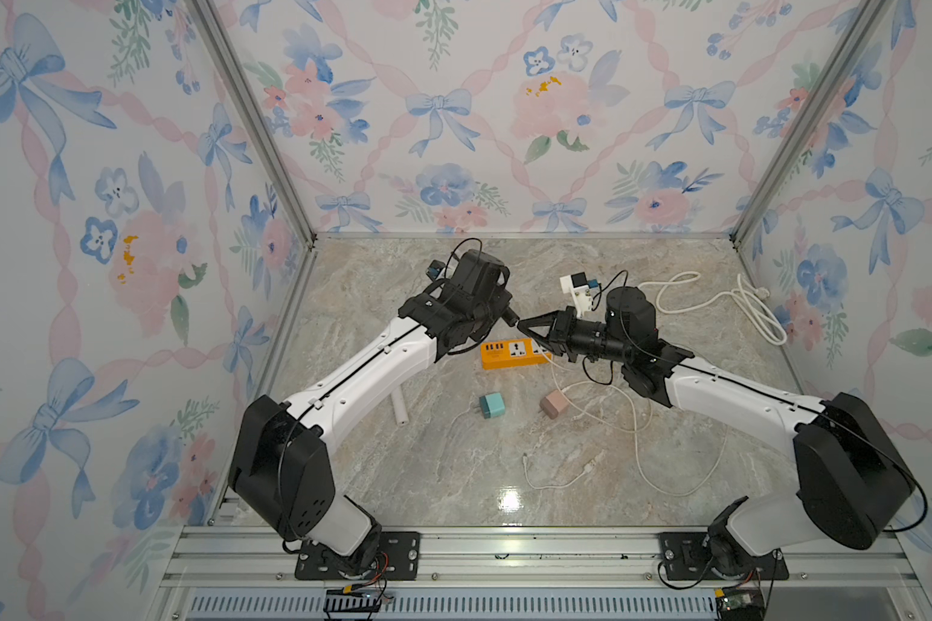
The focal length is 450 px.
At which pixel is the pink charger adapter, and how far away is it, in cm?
(552, 405), 90.6 cm
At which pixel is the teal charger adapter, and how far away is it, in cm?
(492, 405), 90.4 cm
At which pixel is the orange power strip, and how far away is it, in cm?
(517, 353), 97.3 cm
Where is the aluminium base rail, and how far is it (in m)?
(623, 560), 0.767 m
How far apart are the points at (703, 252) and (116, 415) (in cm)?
125.1
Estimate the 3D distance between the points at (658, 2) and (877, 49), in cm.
40.7
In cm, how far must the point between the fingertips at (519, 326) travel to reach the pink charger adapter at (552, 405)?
21.8
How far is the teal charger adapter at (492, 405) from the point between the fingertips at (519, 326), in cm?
20.8
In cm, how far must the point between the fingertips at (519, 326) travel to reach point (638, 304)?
22.3
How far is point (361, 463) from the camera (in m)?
0.858
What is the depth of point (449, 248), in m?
1.214
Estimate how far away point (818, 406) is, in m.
0.480
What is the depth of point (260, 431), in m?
0.433
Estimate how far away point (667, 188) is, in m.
1.155
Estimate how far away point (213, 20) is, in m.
0.817
